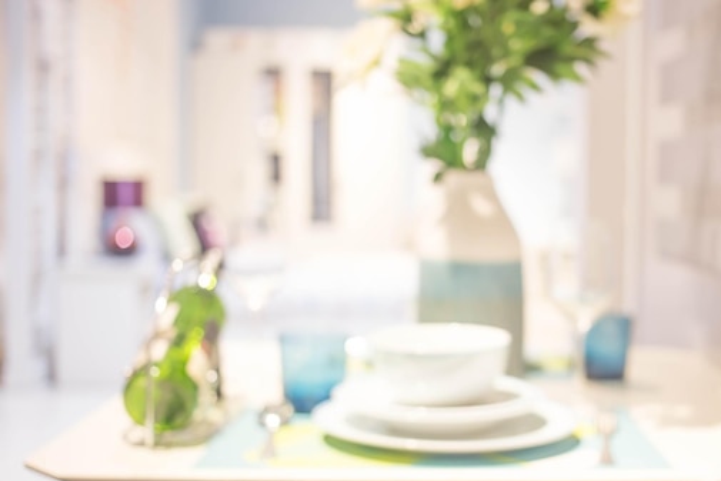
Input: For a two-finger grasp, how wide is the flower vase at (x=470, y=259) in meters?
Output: 0.13 m.
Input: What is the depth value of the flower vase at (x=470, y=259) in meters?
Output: 2.15 m.
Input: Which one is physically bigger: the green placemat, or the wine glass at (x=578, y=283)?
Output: The green placemat.
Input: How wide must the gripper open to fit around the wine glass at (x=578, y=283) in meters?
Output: 0.09 m.
